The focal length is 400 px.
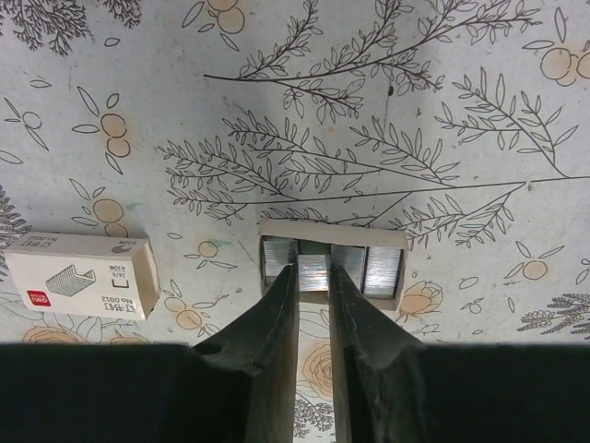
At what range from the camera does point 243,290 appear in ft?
0.579

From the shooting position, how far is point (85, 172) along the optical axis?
0.160 m

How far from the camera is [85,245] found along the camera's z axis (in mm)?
165

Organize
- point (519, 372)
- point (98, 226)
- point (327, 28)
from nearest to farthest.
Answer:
1. point (519, 372)
2. point (327, 28)
3. point (98, 226)

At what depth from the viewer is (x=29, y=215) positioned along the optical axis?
17.3cm

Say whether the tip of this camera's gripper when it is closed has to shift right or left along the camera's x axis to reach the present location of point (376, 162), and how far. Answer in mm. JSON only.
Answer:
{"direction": "right", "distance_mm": 22}

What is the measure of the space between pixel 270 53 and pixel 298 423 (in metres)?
0.184

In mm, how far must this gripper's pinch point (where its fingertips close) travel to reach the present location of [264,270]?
22

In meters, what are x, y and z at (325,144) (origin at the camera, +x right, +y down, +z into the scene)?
(0.011, -0.027, 0.141)

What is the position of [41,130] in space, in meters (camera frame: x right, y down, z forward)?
(-0.095, -0.034, 0.154)

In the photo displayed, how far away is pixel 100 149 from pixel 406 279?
0.130 m

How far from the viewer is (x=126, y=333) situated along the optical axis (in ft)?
0.652

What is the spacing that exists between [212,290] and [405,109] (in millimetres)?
111

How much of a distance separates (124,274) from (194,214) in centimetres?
3.6

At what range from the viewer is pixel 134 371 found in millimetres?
33

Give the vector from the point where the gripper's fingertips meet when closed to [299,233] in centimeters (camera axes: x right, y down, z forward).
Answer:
(-0.6, -1.6, 0.3)

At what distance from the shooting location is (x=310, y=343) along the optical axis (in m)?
0.186

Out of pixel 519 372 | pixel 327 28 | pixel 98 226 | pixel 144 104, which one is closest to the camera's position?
pixel 519 372

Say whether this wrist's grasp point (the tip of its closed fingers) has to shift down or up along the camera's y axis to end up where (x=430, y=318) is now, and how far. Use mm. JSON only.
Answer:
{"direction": "down", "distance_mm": 22}

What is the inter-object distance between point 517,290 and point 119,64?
0.172m

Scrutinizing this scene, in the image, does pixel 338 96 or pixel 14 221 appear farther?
pixel 14 221

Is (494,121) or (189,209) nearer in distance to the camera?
(494,121)

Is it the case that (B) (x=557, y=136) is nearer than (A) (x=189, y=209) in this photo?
Yes

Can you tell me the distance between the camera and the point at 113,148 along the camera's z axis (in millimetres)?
153

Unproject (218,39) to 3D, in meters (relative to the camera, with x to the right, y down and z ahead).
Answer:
(-0.024, -0.059, 0.130)

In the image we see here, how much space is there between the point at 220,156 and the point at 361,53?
0.201 ft

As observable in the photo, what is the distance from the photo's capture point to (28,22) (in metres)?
0.136
